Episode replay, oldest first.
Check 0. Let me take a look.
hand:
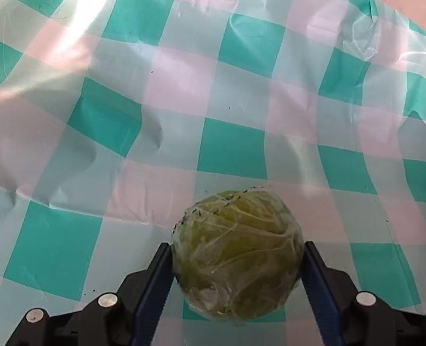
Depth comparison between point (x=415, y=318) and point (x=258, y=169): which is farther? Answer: point (x=258, y=169)
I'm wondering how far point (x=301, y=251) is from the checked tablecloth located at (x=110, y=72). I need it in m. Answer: 0.203m
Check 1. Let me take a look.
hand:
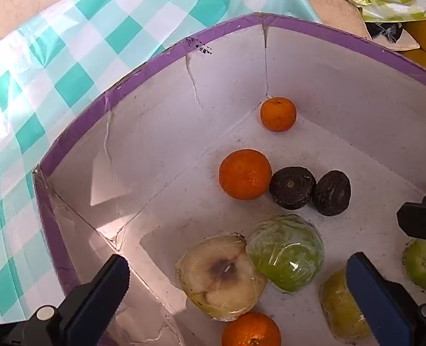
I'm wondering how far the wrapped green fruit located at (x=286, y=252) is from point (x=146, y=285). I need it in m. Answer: 0.123m
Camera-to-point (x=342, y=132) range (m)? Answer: 0.253m
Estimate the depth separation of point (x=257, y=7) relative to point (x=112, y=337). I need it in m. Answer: 0.142m
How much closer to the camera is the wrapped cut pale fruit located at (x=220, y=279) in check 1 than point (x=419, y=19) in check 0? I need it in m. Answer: 0.283m
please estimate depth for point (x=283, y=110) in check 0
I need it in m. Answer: 0.245m
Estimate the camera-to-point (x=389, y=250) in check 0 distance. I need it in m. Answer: 0.168m
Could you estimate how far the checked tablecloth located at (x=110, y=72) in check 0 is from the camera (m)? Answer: 0.207m
